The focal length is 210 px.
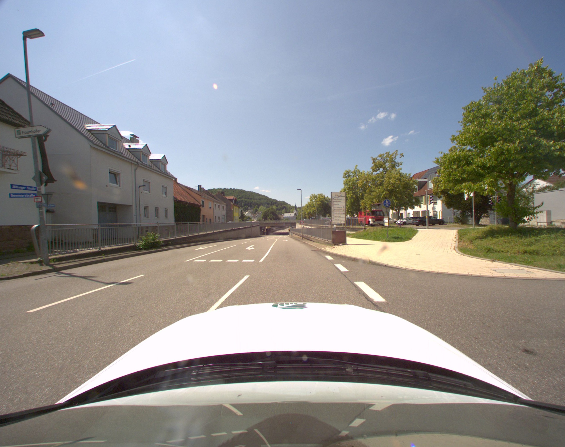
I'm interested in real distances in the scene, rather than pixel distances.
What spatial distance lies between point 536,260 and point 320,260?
6923 millimetres

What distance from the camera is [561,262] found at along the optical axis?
19.8ft

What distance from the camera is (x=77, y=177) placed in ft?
53.4

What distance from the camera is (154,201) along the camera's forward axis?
25.2m

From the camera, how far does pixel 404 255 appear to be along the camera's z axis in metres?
9.30

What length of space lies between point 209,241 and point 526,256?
83.2 ft

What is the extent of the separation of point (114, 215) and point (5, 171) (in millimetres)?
10945

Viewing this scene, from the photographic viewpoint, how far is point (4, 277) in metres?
6.26

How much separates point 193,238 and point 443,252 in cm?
2011

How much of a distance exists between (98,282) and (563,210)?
34.3 m

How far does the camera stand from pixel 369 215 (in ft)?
93.0

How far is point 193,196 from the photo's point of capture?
41202 mm

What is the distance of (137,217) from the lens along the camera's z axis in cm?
2207

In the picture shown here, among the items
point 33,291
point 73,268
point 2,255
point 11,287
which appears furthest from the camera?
point 2,255

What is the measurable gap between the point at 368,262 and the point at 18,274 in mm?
11910

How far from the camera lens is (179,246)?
1669 centimetres

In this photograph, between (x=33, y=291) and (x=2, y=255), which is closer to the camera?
(x=33, y=291)

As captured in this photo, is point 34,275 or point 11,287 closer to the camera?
point 11,287

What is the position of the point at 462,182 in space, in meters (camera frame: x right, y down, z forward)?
(9.16, -2.03, 10.97)

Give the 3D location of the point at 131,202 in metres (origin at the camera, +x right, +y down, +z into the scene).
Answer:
(-15.55, -1.91, 21.18)

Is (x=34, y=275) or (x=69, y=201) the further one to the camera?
(x=69, y=201)

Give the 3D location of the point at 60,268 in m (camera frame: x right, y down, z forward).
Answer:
(-8.14, 1.65, 7.61)

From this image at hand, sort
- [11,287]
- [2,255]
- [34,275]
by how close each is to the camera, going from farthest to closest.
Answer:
[2,255] > [34,275] > [11,287]
